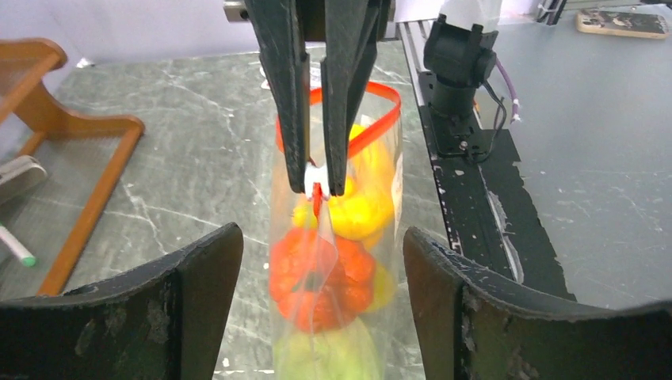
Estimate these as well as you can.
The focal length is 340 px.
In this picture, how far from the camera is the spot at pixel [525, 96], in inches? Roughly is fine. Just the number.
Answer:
22
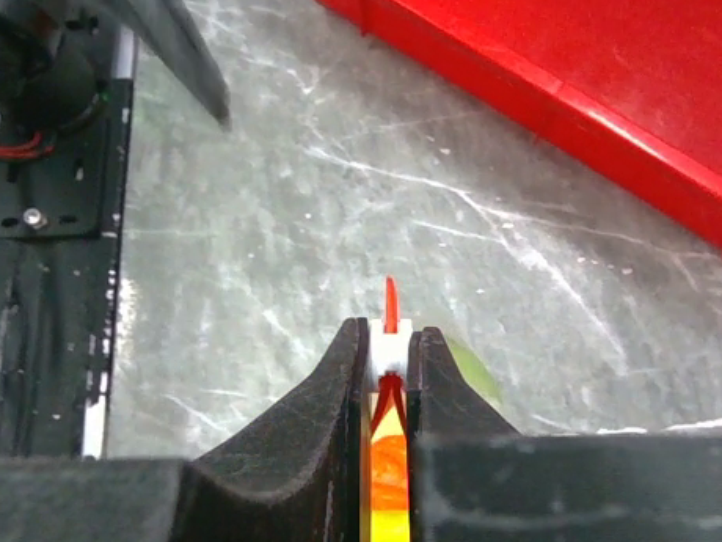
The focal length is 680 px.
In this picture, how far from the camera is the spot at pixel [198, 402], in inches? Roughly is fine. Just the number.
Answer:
16
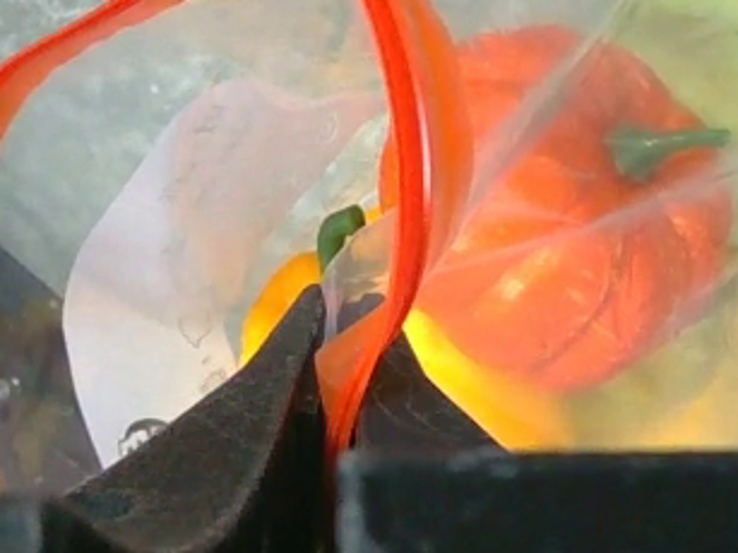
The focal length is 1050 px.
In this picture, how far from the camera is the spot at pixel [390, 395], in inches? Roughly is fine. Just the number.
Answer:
4
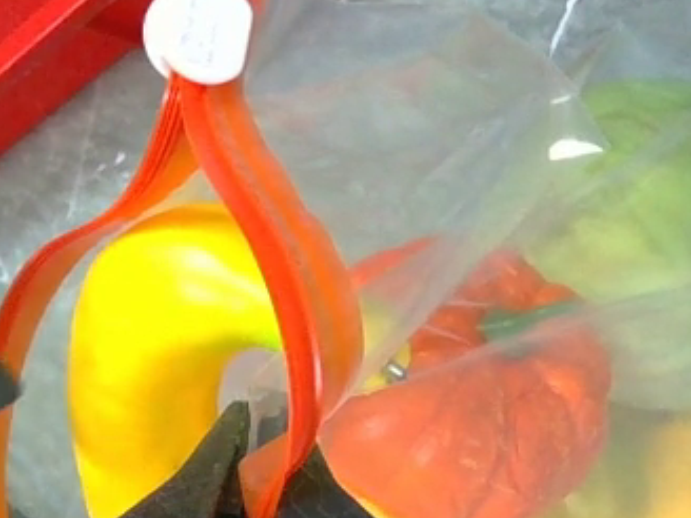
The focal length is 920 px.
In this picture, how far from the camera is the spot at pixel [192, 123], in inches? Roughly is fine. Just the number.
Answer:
6
